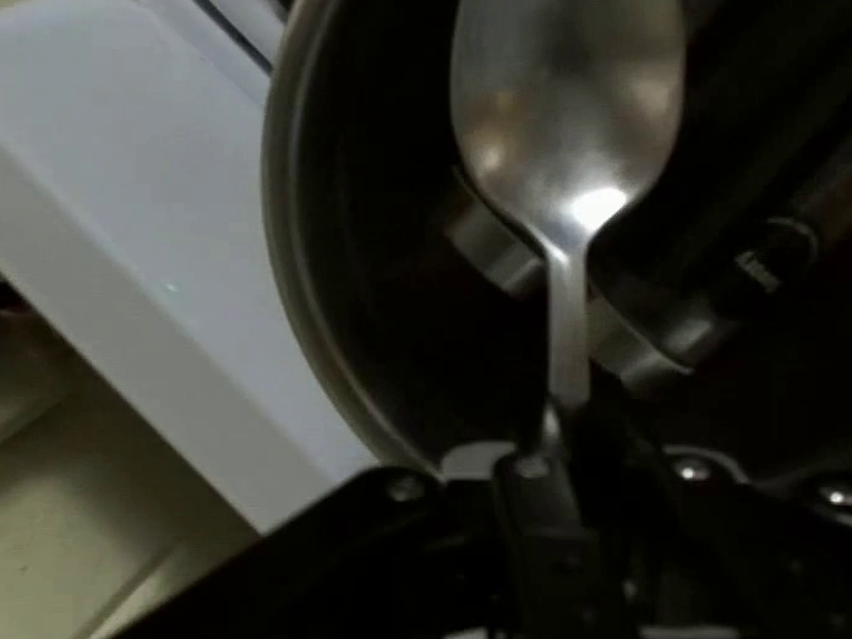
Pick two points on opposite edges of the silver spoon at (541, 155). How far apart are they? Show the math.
True span ~ 3.8 cm
Opposite edges: (462, 155), (668, 155)
Span in pixels = 668 - 462 = 206 px
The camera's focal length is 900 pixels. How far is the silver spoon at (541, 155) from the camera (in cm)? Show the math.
Distance from the camera = focal length * true span / span in pixels = 900 * 3.8 / 206 = 16.6 cm
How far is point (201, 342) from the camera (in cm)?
24.3
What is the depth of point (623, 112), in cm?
16.4
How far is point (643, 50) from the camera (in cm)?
16.3
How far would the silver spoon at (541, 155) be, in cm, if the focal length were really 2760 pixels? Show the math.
Distance from the camera = focal length * true span / span in pixels = 2760 * 3.8 / 206 = 50.9 cm
